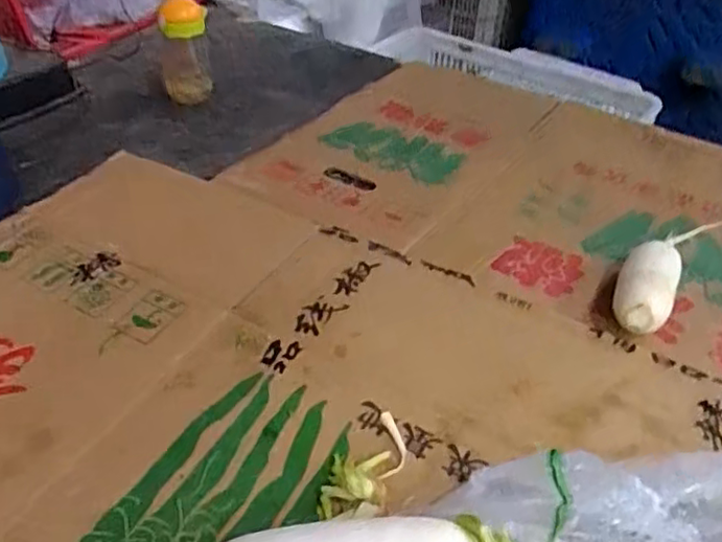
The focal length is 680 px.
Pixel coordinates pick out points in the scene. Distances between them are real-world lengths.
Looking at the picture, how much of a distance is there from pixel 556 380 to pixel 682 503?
0.16 m

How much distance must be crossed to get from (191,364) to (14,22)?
113.6 centimetres

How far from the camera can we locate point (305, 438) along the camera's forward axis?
0.60 meters

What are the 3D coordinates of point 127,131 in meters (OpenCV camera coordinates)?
(-0.375, -0.225, 1.098)

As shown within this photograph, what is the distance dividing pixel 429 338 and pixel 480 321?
5.7 centimetres

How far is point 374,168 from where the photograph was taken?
956 mm

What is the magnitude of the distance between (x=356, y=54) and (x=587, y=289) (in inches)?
28.54

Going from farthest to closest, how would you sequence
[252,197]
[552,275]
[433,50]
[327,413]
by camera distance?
[433,50] > [252,197] > [552,275] > [327,413]

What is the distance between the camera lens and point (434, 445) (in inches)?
23.19

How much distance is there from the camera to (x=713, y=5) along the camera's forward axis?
6.071ft

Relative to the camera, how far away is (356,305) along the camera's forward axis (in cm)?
72.3

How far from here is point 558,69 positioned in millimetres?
1354

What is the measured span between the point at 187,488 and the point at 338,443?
0.426 ft

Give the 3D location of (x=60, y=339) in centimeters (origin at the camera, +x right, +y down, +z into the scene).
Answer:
(-30.8, 7.0, 69.7)

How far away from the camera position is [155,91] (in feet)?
3.98

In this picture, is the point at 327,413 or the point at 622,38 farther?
the point at 622,38

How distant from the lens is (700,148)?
3.099 feet

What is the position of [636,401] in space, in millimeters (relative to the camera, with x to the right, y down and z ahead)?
(249, 117, 616)

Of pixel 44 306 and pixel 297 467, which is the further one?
pixel 44 306

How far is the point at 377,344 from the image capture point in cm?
67.9

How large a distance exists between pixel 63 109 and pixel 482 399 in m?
0.83

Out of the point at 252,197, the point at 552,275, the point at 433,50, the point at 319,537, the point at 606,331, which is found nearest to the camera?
the point at 319,537

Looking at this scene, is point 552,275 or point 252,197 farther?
point 252,197
